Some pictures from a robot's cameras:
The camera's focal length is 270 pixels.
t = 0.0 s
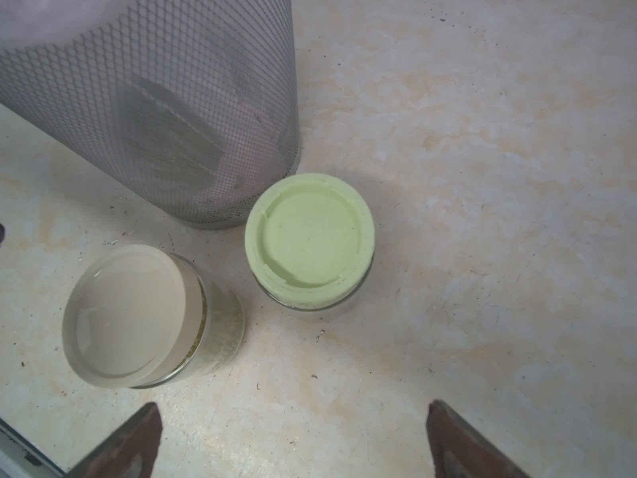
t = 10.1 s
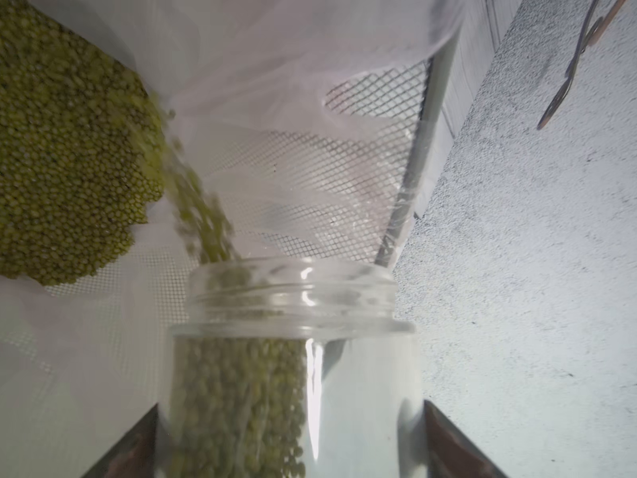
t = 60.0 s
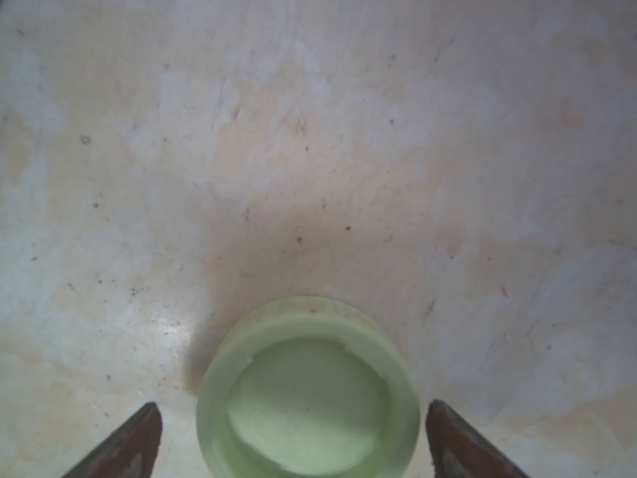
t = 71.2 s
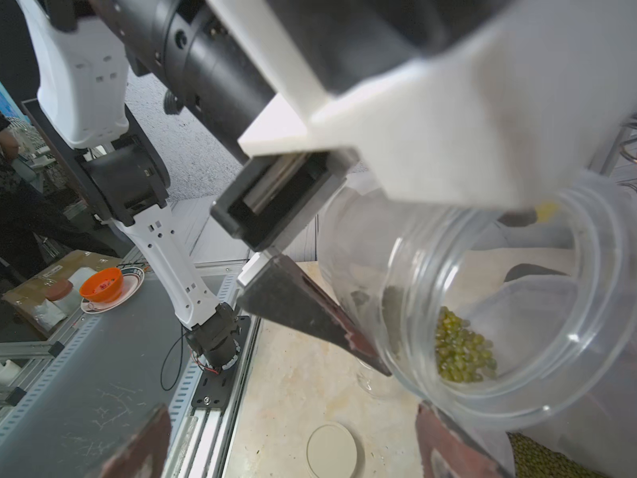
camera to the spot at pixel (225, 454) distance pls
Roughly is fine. 16 in or so.
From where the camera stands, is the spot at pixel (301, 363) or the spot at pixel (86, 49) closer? That's the spot at pixel (86, 49).
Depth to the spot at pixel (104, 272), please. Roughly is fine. Close to 28 in.
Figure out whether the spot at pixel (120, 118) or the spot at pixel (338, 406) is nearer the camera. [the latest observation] The spot at pixel (120, 118) sits closer.
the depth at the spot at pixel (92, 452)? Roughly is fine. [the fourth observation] Roughly 16 in from the viewpoint.
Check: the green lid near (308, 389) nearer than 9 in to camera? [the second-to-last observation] Yes
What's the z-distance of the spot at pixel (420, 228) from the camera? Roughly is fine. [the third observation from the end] Its depth is about 18 in.
